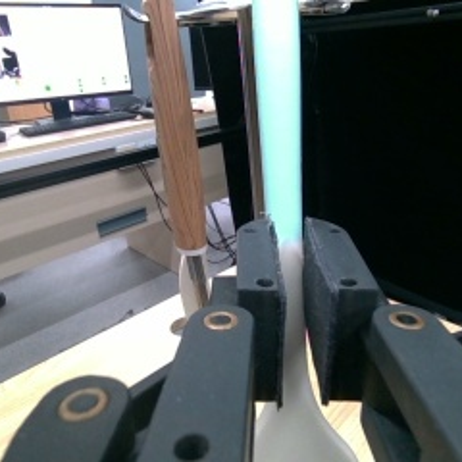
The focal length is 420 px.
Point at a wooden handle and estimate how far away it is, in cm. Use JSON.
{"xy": [178, 145], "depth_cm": 19.0}
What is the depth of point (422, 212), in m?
1.290
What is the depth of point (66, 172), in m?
1.141
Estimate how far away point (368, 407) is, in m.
0.076
